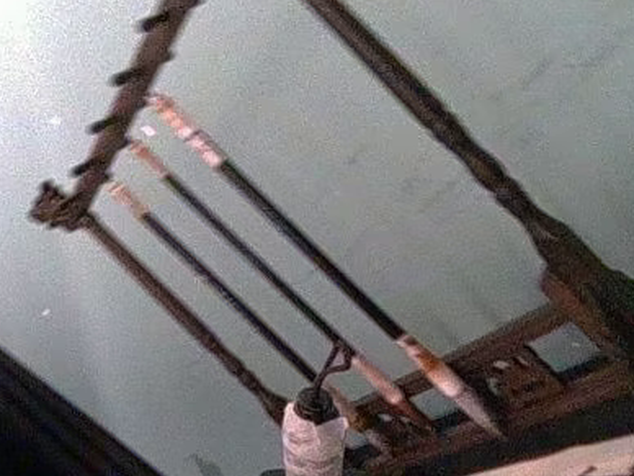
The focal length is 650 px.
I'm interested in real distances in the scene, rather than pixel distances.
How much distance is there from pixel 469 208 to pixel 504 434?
0.156 meters

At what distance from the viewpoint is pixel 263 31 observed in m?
0.440

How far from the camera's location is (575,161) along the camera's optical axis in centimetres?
39.0

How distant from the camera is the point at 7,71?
0.594 metres

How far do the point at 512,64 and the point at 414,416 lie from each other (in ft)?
0.698

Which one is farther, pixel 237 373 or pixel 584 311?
pixel 237 373

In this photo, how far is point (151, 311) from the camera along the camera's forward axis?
73.0 cm

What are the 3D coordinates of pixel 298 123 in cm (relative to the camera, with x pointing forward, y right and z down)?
(47.1, -1.4, -8.2)

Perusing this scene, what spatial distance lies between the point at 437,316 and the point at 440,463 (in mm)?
116

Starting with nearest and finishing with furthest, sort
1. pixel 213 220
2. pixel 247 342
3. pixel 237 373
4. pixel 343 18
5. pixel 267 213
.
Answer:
1. pixel 343 18
2. pixel 267 213
3. pixel 213 220
4. pixel 237 373
5. pixel 247 342

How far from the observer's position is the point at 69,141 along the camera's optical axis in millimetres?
614

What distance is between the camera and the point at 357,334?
1.874 ft

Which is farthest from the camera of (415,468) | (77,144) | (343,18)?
(77,144)

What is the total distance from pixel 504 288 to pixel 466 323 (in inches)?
1.96

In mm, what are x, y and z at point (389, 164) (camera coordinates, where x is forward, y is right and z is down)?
(455, 50, -50)

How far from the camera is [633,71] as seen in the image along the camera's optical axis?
0.347 meters

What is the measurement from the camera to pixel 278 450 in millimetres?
788

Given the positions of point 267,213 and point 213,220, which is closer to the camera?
point 267,213

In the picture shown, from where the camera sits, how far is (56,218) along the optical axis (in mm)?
466

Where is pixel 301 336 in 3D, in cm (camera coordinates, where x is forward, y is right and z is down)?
(61.4, -1.5, 9.5)

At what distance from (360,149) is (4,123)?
400 millimetres

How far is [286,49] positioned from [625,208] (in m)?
0.235
